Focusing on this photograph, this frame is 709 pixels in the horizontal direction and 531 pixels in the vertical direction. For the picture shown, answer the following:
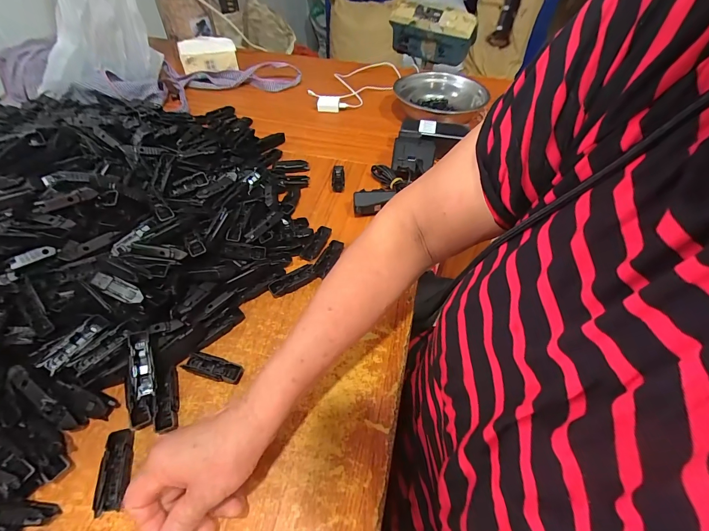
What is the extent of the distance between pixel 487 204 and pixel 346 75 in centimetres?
80.5

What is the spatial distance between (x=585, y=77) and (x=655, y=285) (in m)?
0.11

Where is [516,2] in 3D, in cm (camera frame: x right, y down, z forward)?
(89.3, -145.2, 187.1)

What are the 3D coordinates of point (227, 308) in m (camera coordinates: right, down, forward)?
(-0.157, 0.053, 0.418)

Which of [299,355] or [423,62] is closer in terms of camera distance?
[299,355]

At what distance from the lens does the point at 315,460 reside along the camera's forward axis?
1.077ft

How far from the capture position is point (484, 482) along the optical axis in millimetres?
210

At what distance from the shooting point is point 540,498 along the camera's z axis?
0.584ft

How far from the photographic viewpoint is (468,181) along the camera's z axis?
24.8 cm

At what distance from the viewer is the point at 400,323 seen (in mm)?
426

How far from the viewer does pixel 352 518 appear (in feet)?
0.98

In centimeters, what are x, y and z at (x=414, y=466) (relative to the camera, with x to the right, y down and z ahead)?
(6.3, 21.3, 35.9)

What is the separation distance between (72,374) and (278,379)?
235mm

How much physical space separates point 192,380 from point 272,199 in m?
0.26

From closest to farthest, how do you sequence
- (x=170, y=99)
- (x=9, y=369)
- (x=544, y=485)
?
(x=544, y=485)
(x=9, y=369)
(x=170, y=99)

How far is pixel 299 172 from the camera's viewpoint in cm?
60.6

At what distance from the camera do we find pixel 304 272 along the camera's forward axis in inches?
18.23

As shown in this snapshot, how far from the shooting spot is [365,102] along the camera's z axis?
805 mm

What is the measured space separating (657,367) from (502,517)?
0.396ft

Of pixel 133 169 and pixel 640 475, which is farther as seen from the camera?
pixel 133 169

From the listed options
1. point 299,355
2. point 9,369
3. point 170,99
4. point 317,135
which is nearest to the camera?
point 299,355

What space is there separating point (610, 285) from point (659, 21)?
0.378 ft

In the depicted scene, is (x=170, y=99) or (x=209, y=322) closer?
(x=209, y=322)
